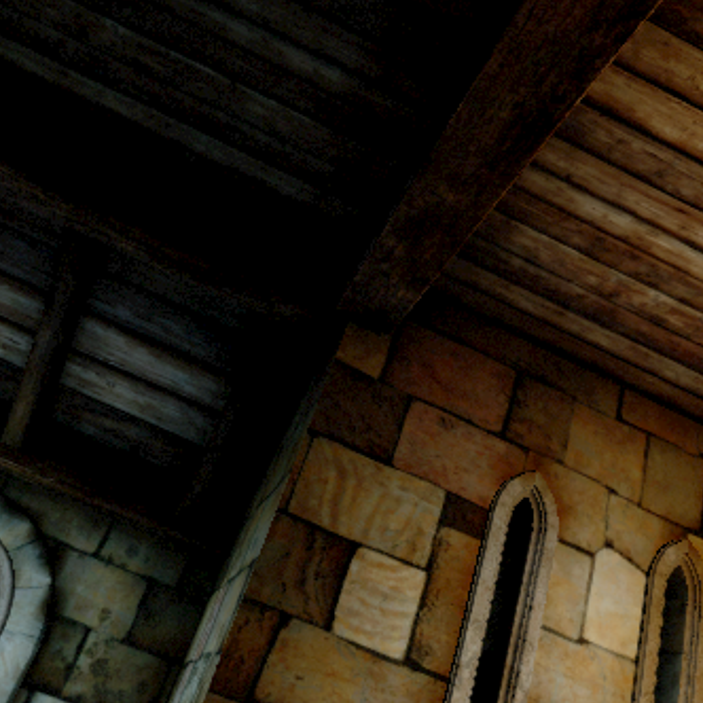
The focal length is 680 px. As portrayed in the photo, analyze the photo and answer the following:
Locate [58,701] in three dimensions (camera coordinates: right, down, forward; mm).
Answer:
(-1830, 2191, 3944)

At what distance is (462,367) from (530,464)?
0.64 m

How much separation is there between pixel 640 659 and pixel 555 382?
1516 millimetres

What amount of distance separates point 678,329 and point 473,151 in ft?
5.53

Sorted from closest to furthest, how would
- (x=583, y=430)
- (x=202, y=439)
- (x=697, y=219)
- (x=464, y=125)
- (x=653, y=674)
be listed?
(x=464, y=125) < (x=697, y=219) < (x=653, y=674) < (x=583, y=430) < (x=202, y=439)

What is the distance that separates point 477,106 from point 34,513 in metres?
3.75

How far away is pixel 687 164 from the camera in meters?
2.83

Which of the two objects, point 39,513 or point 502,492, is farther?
point 39,513

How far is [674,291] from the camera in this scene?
3.39m

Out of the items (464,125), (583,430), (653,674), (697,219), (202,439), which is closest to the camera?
(464,125)

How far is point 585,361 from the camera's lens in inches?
159

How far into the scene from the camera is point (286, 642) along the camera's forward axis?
9.44ft

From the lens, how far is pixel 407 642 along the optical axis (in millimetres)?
3050

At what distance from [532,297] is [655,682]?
6.73 ft

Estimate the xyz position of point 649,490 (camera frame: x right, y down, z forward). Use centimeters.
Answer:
(166, 80, 386)

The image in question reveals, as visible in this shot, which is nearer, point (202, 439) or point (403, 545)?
point (403, 545)

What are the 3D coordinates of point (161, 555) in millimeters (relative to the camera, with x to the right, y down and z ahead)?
(-1321, 1430, 4527)

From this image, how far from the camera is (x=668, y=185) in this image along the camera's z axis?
2.93m

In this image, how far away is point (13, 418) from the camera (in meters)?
4.16

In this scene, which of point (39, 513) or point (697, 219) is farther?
point (39, 513)

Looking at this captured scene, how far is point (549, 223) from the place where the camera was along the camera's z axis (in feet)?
10.7

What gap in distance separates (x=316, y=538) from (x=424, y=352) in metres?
1.23

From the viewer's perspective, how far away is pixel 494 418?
12.3 feet
